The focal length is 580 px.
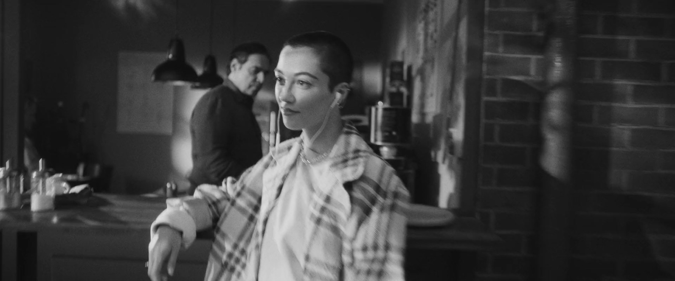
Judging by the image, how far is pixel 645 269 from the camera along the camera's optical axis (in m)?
2.11

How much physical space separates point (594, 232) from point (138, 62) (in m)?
5.85

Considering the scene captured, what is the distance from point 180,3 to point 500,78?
5.47 m

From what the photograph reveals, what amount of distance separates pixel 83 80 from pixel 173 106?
1105 millimetres

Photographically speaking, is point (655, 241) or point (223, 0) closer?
point (655, 241)

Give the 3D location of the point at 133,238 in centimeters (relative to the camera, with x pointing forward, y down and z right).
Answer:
(221, 38, -78)

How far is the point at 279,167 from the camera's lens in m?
1.34

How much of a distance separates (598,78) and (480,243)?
875mm

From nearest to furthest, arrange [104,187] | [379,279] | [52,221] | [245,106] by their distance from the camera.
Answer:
[379,279]
[52,221]
[245,106]
[104,187]

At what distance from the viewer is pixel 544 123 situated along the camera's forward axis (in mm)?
2053

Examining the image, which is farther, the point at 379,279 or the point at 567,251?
the point at 567,251

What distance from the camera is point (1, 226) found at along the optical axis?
1.83 metres

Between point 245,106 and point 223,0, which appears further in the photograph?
point 223,0

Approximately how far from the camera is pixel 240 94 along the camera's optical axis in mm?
2844

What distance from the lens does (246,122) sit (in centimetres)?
282

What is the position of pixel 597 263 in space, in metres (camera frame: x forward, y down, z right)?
(2.13, 0.45, 0.96)

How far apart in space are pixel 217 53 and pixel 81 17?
1.65 meters

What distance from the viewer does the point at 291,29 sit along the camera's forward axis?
678 cm

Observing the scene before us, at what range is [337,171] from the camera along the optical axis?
4.08 ft

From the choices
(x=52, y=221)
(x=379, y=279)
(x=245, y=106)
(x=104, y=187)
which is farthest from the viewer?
(x=104, y=187)

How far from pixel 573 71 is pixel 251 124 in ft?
5.08

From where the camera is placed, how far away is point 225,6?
22.4 feet

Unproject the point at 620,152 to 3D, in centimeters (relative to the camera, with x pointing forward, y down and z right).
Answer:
(207, 4, 102)
